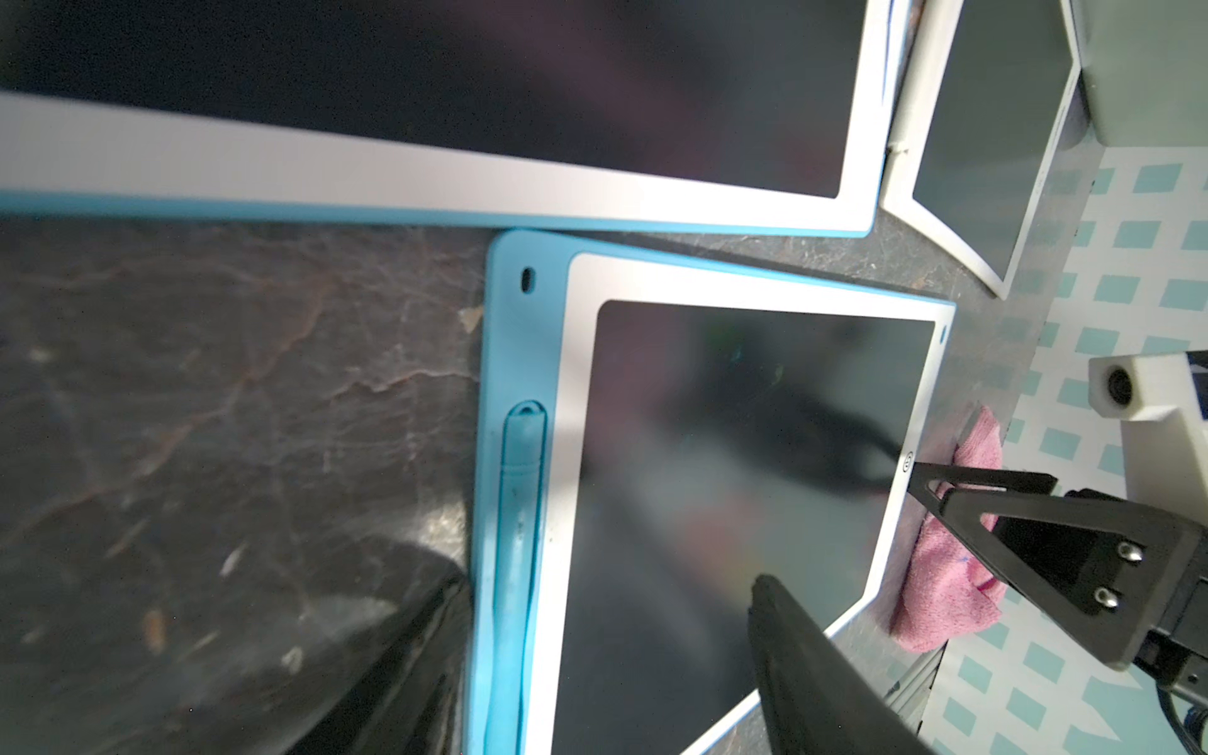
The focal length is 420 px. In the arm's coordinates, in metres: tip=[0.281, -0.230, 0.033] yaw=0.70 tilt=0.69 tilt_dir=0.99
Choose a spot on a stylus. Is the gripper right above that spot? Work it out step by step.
Stylus: at (526, 418)
Where the gripper would land: (568, 565)
Offset right in the picture ~ -0.009 m
Offset up in the picture ~ 0.040 m
Picture right, in the arm's axes = (cos(yaw), sin(yaw)) = (cos(0.70), sin(0.70)) = (0.765, 0.644)
Picture up, in the arm's axes = (-sin(yaw), cos(yaw)) = (-0.644, 0.765)
Move = offset right * picture right + offset up * picture up = -0.009 * (0.765, 0.644) + 0.040 * (-0.644, 0.765) = (-0.033, 0.025) m
Goal = tip + move = (0.281, -0.230) + (-0.033, 0.025) = (0.248, -0.205) m
Length of the move = sqrt((-0.033)**2 + 0.025**2) = 0.041 m
Lined up (within 0.02 m)? 0.041 >= 0.02, so no
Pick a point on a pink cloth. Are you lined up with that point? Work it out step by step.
Pink cloth: at (954, 593)
Where the gripper would land: (568, 565)
Offset right in the picture ~ 0.330 m
Offset up in the picture ~ -0.177 m
Picture right, in the arm's axes = (cos(yaw), sin(yaw)) = (cos(0.70), sin(0.70)) = (0.765, 0.644)
Picture up, in the arm's axes = (-sin(yaw), cos(yaw)) = (-0.644, 0.765)
Move = offset right * picture right + offset up * picture up = 0.330 * (0.765, 0.644) + (-0.177) * (-0.644, 0.765) = (0.366, 0.077) m
Goal = tip + move = (0.281, -0.230) + (0.366, 0.077) = (0.647, -0.153) m
Length of the move = sqrt(0.366**2 + 0.077**2) = 0.374 m
Lined up (within 0.02 m)? 0.374 >= 0.02, so no
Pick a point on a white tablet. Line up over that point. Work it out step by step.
White tablet: at (991, 74)
Where the gripper would land: (568, 565)
Offset right in the picture ~ 0.241 m
Offset up in the picture ~ 0.143 m
Picture right, in the arm's axes = (cos(yaw), sin(yaw)) = (cos(0.70), sin(0.70)) = (0.765, 0.644)
Picture up, in the arm's axes = (-sin(yaw), cos(yaw)) = (-0.644, 0.765)
Move = offset right * picture right + offset up * picture up = 0.241 * (0.765, 0.644) + 0.143 * (-0.644, 0.765) = (0.092, 0.265) m
Goal = tip + move = (0.281, -0.230) + (0.092, 0.265) = (0.373, 0.035) m
Length of the move = sqrt(0.092**2 + 0.265**2) = 0.281 m
Lined up to begin with (within 0.02 m)? 0.281 >= 0.02, so no
